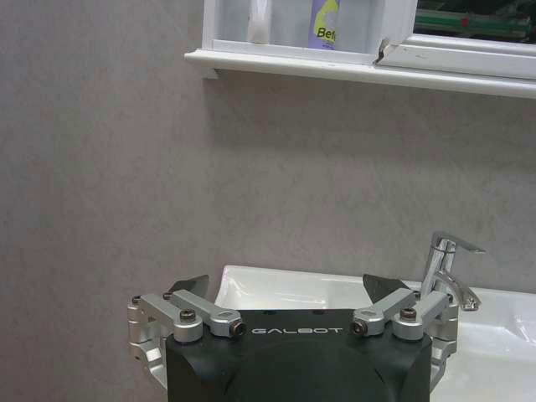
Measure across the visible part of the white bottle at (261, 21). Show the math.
Physical size: about 3.3 cm
Edge pixels: (250, 20), (270, 22)
Size in pixels = sqrt((270 - 250)^2 + (22 - 20)^2) = 20 px
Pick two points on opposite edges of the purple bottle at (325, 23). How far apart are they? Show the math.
Physical size: about 4.0 cm
Edge pixels: (311, 22), (336, 25)
Size in pixels = sqrt((336 - 311)^2 + (25 - 22)^2) = 25 px
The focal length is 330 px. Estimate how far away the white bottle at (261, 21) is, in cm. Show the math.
Depth = focal length * physical size / size in pixels = 330 * 3.3 / 20 = 54.5 cm
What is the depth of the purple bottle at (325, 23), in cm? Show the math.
Depth = focal length * physical size / size in pixels = 330 * 4.0 / 25 = 52.8 cm
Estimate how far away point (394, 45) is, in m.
0.499
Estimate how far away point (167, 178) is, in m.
0.653
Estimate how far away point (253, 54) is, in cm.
51.3
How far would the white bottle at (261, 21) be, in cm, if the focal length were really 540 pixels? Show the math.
Depth = focal length * physical size / size in pixels = 540 * 3.3 / 20 = 89.1 cm
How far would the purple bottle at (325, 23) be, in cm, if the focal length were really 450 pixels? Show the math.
Depth = focal length * physical size / size in pixels = 450 * 4.0 / 25 = 72.0 cm
